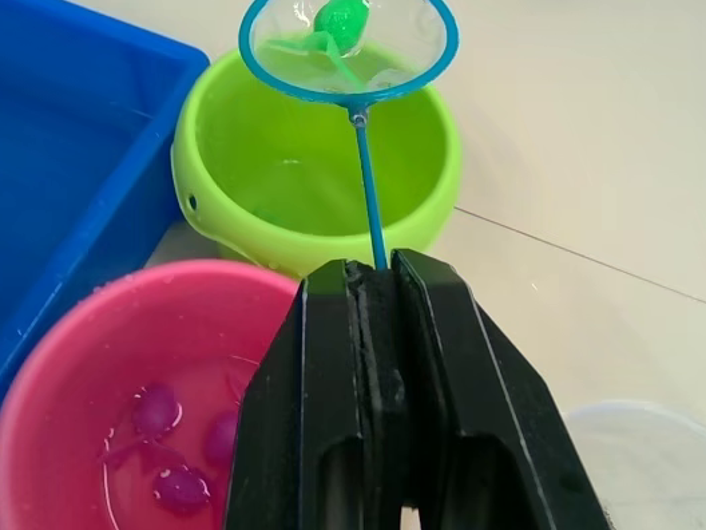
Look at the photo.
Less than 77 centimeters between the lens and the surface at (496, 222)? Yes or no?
Yes

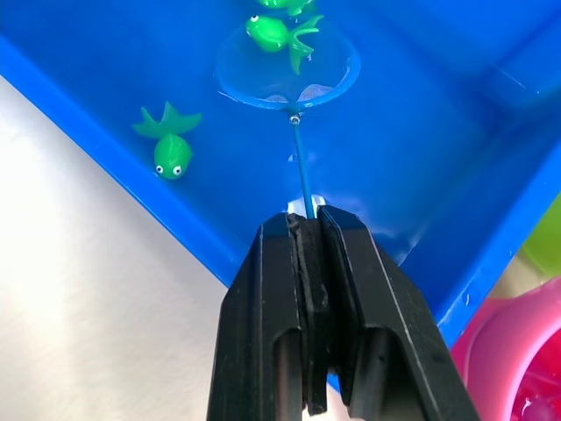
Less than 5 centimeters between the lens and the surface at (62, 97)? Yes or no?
No

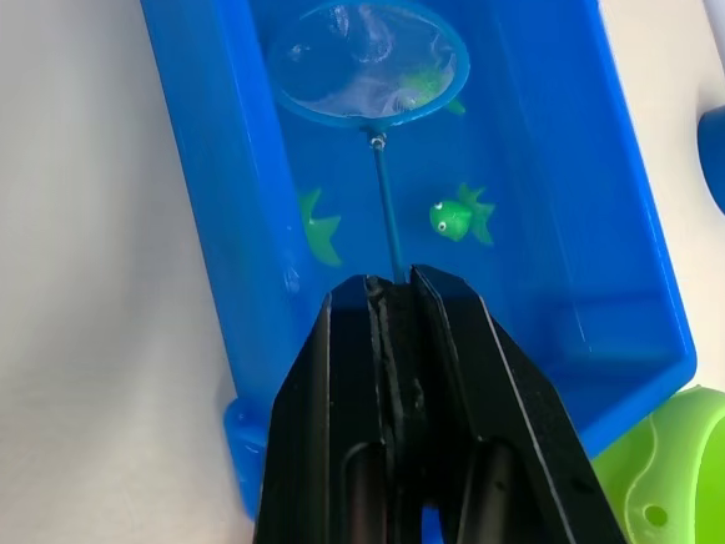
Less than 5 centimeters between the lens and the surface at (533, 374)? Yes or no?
No

